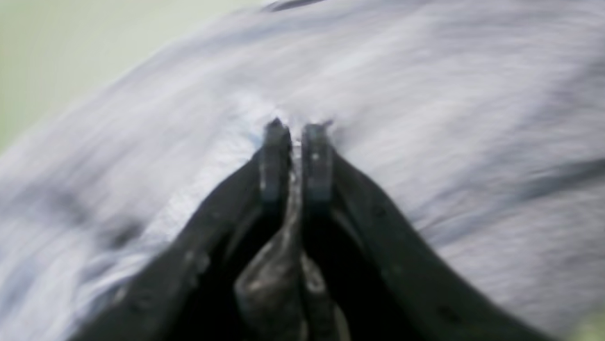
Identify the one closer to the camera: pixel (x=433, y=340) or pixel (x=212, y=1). pixel (x=433, y=340)
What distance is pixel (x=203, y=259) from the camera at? 2.8 inches
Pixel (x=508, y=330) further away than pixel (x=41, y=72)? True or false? false
